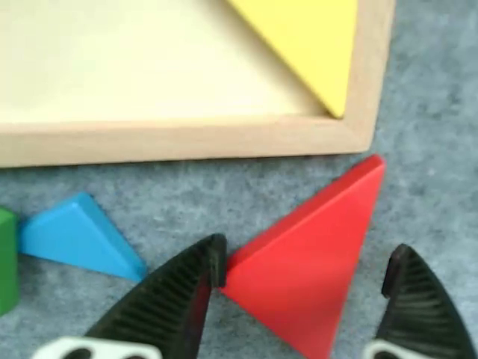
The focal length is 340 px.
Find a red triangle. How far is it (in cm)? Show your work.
Pixel: (314, 277)
Edges: (261, 232), (357, 261)
Size in pixels = √((357 - 261)² + (261 - 232)²) = 100 px
True size ≈ 3.3 cm
Distance from the camera = focal length × true size / size in pixels = 340 × 3.3 / 100 = 11.2 cm
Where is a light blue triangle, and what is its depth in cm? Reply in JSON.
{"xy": [78, 238], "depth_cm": 10.3}
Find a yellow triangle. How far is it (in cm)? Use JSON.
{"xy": [302, 41], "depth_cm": 8.0}
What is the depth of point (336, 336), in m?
0.143
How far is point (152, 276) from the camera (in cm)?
9.5
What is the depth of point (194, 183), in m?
0.106
